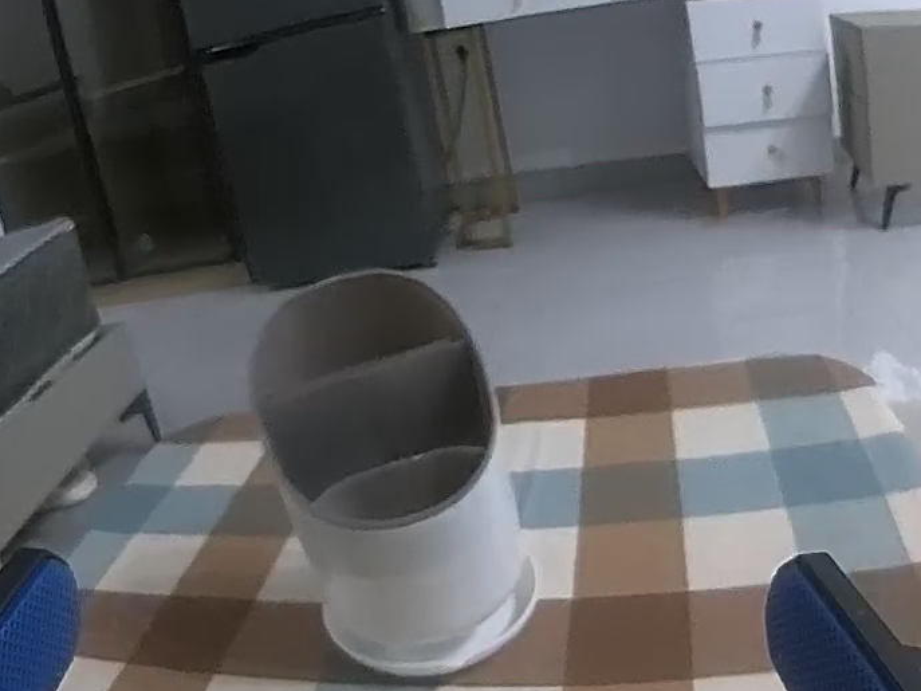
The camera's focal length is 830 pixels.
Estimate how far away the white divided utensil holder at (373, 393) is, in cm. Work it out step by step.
True size ≈ 20.3 cm
Edges: (333, 279), (462, 667)
Size in pixels = sqrt((462 - 333)^2 + (667 - 279)^2) = 409 px
Distance from the camera = focal length * true size / size in pixels = 830 * 20.3 / 409 = 41.2 cm
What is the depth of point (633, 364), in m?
1.39
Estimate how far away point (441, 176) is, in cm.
224.4
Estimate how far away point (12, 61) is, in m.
2.06
